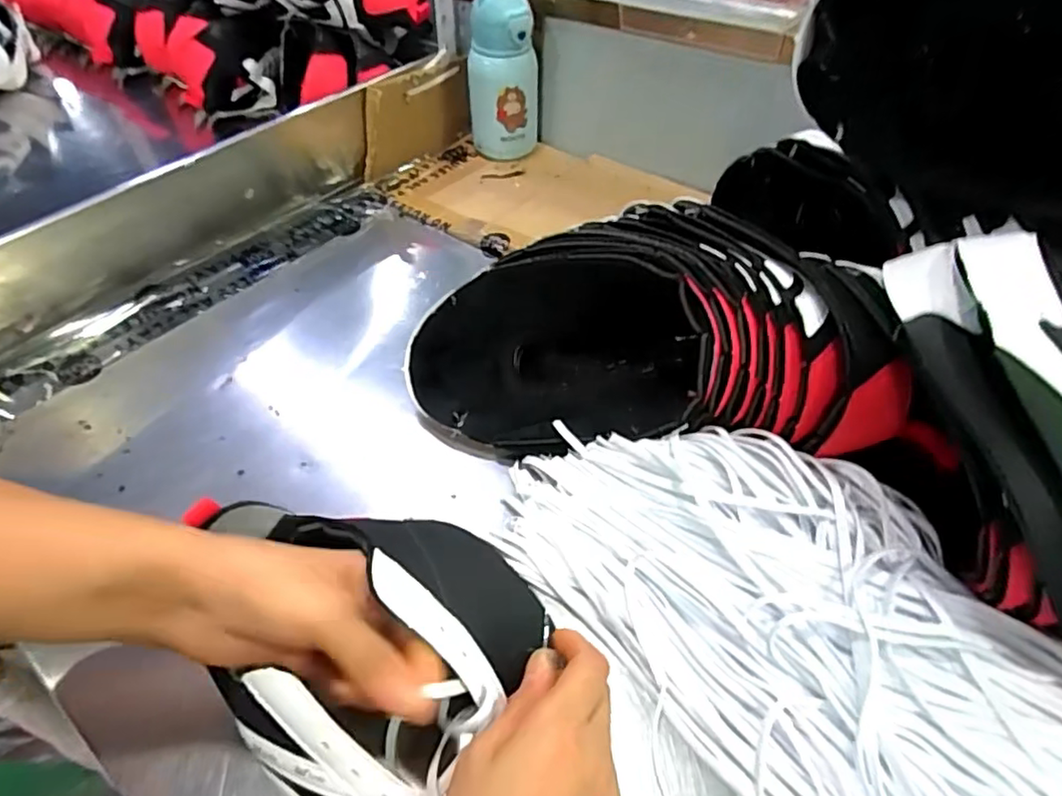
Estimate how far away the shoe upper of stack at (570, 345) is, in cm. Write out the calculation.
Endpoints: (406, 370), (698, 341)
Physical span: about 22.0 cm
Span in pixels = sqrt((698 - 406)^2 + (370 - 341)^2) = 293 px
Focal length: about 620 px
Distance = focal length * physical span / span in pixels = 620 * 22.0 / 293 = 46.6 cm
